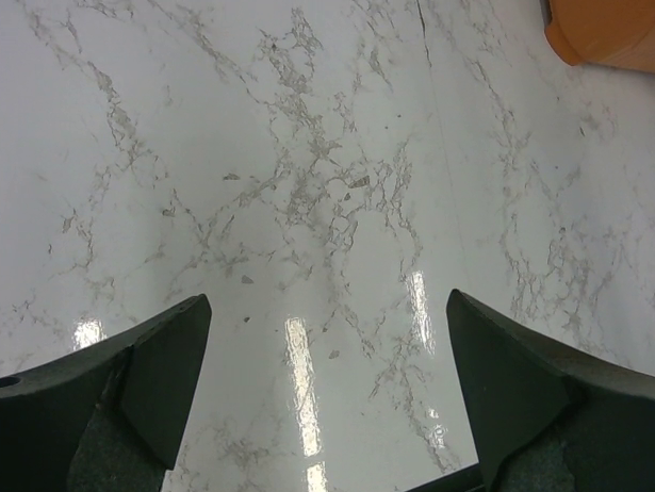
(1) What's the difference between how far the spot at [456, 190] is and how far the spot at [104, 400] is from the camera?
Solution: 38.0 cm.
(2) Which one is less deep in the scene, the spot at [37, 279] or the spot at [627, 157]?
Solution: The spot at [37, 279].
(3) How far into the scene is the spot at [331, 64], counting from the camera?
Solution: 42.4 cm.
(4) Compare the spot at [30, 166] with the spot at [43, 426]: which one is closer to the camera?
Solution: The spot at [43, 426].
